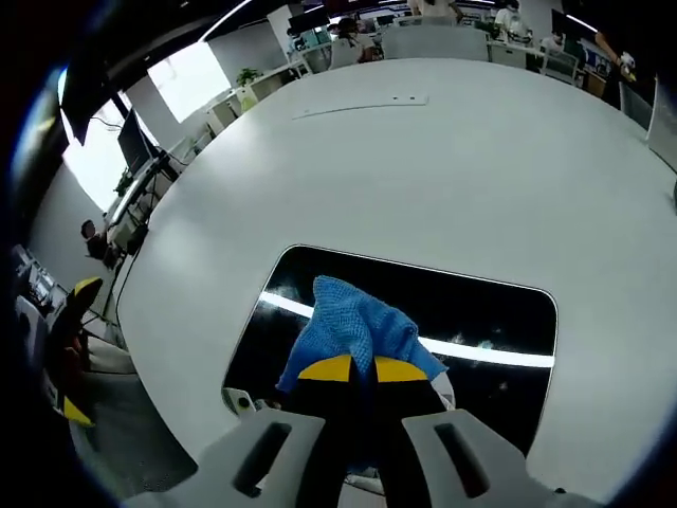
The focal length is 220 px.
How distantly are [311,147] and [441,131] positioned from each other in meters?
0.195

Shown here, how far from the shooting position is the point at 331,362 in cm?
9.6

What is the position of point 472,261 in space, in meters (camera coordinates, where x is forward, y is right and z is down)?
(0.149, 0.091, 0.003)

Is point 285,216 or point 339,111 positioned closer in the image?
point 285,216

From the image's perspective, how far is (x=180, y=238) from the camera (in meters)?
0.306

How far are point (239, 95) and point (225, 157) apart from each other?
3855 mm

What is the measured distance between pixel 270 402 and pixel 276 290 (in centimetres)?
9.3

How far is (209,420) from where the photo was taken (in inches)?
5.21

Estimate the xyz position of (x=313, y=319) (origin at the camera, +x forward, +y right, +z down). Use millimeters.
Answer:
(125, -22, 36)

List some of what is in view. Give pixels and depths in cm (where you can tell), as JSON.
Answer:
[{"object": "mirror", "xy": [487, 318]}, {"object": "blue cleaning cloth", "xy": [354, 328], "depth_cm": 10.9}]

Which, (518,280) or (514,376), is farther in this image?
(518,280)

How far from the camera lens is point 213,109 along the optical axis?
311.1 cm

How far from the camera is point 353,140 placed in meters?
0.289

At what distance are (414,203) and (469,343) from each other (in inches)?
5.09

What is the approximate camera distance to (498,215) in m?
0.162

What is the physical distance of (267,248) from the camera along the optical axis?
0.219 metres

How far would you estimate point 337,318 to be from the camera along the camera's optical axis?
11.6 cm

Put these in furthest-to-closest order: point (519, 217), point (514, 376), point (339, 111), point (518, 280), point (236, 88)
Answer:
point (236, 88)
point (339, 111)
point (519, 217)
point (518, 280)
point (514, 376)
